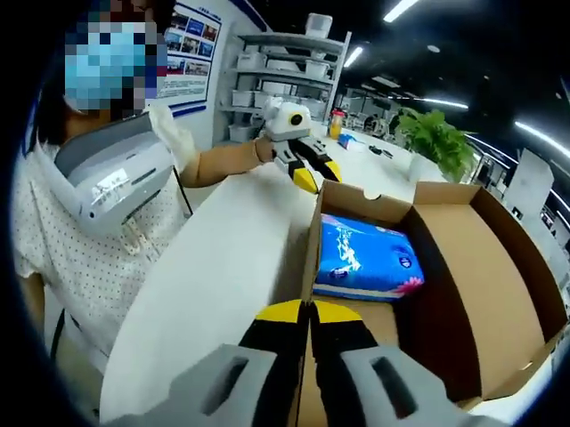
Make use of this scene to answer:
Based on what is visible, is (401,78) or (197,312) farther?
(401,78)

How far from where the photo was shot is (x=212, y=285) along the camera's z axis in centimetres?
19.0

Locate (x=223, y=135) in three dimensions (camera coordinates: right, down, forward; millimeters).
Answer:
(-1114, -1191, 2405)

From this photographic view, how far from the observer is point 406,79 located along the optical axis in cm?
322.0

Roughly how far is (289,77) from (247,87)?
0.82m

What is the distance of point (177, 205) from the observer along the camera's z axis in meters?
0.28

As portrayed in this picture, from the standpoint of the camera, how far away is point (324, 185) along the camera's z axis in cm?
25.8

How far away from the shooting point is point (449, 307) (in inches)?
5.06

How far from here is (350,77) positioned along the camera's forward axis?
398.3cm

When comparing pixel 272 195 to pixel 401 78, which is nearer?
pixel 272 195

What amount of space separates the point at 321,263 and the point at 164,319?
181 millimetres

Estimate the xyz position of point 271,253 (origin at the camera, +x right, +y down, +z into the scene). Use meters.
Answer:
(-0.039, 0.049, 0.250)

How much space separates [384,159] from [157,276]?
98.8cm

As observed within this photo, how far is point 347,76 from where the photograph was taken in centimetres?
397.8

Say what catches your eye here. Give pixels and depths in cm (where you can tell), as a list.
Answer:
- opened lid [490,268]
- potted plant [438,138]: 49.6 cm
- blue tissue pack [367,258]: 19.1 cm

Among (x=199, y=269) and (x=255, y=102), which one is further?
(x=255, y=102)

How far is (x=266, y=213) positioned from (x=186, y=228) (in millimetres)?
138

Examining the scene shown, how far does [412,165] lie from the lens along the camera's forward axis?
2.143ft
